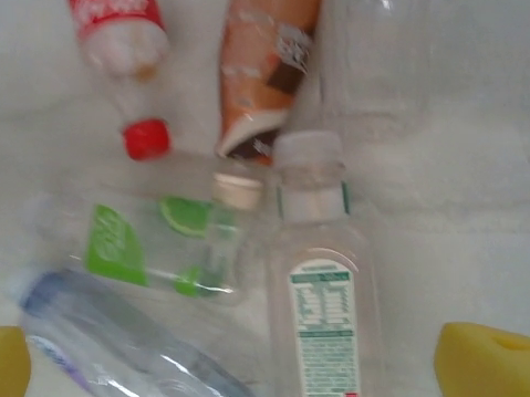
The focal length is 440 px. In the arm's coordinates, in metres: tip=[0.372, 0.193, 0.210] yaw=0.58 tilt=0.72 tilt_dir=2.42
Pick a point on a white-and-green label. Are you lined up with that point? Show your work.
White-and-green label: pixel (321, 284)
Spot straight below the gripper: (291, 310)
Error right in the image ≈ 0.015 m
Error up in the image ≈ 0.013 m
Image right, in the arm's axes = (cos(yaw), sin(yaw)) = (cos(0.58), sin(0.58)) = (0.836, 0.548)
Image up, in the arm's axes = (-sin(yaw), cos(yaw)) = (-0.548, 0.836)
Move = error right × image right + error up × image up = 0.015 × (0.836, 0.548) + 0.013 × (-0.548, 0.836) = (0.005, 0.019) m
New position = tip + move = (0.372, 0.193) + (0.005, 0.019) = (0.377, 0.212) m
Distance to move = √(0.005² + 0.019²) = 0.01965 m
Lined up (within 0.02 m)? 0.01965 < 0.02, so yes
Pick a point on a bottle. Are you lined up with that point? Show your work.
Bottle: pixel (323, 312)
Spot straight below the gripper: (291, 310)
Error right in the image ≈ 0.016 m
Error up in the image ≈ -0.001 m
Image right, in the arm's axes = (cos(yaw), sin(yaw)) = (cos(0.58), sin(0.58)) = (0.836, 0.548)
Image up, in the arm's axes = (-sin(yaw), cos(yaw)) = (-0.548, 0.836)
Move = error right × image right + error up × image up = 0.016 × (0.836, 0.548) + (-0.001) × (-0.548, 0.836) = (0.014, 0.008) m
New position = tip + move = (0.372, 0.193) + (0.014, 0.008) = (0.386, 0.201) m
Distance to move = √(0.014² + 0.008²) = 0.016 m
Lined up (within 0.02 m)? 0.016 < 0.02, so yes
